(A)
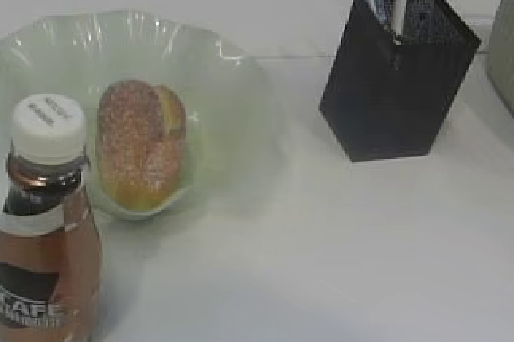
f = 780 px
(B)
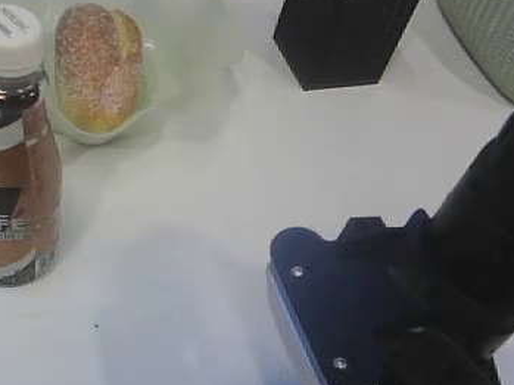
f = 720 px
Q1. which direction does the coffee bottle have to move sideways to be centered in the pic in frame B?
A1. right

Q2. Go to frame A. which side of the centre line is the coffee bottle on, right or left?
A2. left

